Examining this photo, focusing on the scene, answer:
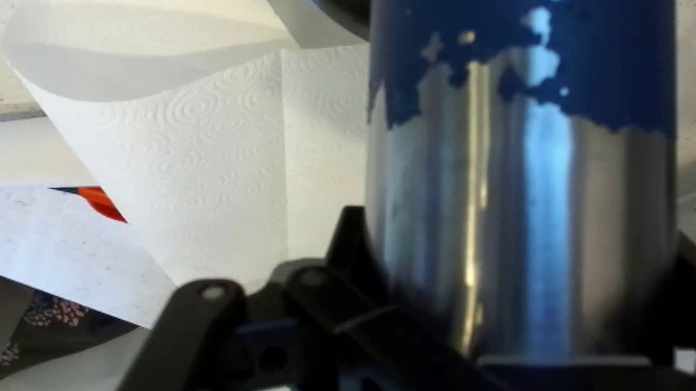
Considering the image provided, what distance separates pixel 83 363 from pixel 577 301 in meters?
1.094

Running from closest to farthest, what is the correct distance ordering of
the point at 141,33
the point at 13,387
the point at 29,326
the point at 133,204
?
the point at 141,33
the point at 133,204
the point at 29,326
the point at 13,387

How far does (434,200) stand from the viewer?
0.115 m

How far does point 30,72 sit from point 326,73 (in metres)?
0.152

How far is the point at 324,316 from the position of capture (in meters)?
0.106

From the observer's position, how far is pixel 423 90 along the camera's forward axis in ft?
0.386

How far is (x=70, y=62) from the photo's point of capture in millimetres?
300

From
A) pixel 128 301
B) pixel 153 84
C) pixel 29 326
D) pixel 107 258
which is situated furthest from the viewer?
pixel 29 326

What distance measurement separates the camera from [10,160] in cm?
38.9

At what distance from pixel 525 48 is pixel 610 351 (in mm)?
61

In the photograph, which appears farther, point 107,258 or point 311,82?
point 107,258

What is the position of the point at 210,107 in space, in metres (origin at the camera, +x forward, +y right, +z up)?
(0.317, -0.076, 0.049)

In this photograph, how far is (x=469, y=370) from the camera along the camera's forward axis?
8.5 cm

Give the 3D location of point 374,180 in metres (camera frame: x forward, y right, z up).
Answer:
(0.132, 0.006, 0.003)

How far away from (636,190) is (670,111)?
0.068 ft

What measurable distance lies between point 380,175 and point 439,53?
0.030 m

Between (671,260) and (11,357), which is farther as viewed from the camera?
(11,357)

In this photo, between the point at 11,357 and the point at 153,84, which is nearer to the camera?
the point at 153,84

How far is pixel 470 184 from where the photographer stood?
0.366 feet

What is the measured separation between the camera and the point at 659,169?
114 mm

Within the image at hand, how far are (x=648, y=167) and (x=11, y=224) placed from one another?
53.1 centimetres

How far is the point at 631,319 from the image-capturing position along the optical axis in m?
0.109

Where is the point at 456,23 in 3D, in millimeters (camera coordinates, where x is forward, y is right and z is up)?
(113, 22, 35)
